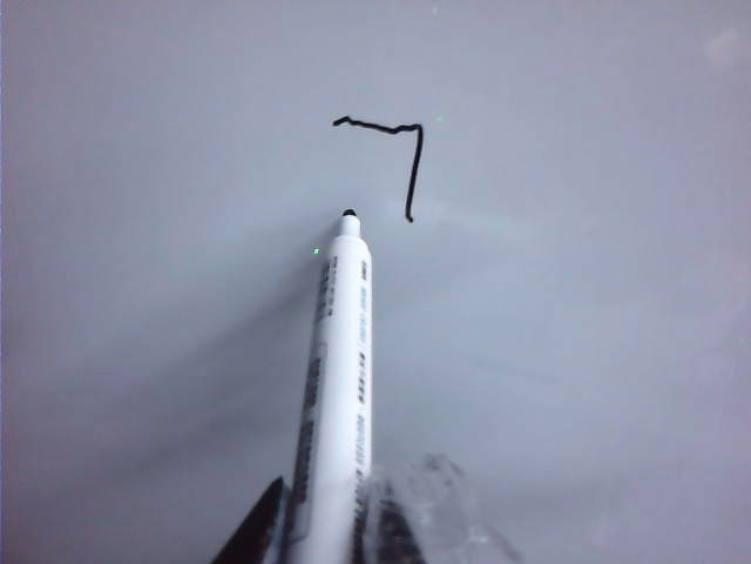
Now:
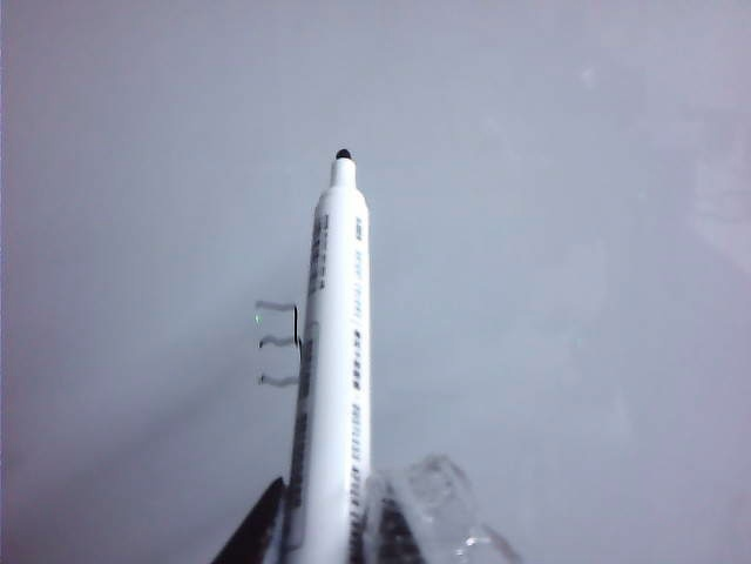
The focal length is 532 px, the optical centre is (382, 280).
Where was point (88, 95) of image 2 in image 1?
out of view
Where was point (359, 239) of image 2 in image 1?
moved
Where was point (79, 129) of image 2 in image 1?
out of view
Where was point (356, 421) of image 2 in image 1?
on the gripper
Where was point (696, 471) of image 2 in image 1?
out of view
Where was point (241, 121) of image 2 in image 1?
out of view
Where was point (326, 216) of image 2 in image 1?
moved
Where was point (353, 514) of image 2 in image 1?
moved
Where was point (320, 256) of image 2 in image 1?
moved
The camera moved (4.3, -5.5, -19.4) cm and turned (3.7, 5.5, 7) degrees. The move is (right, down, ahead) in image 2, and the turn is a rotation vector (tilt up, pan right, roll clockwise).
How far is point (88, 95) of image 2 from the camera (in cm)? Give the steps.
In image 1: out of view, so can't triangulate
Depth ~ 40.0 cm
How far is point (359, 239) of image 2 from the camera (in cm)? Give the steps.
In image 1: it moved, so can't triangulate
Depth ~ 13.3 cm
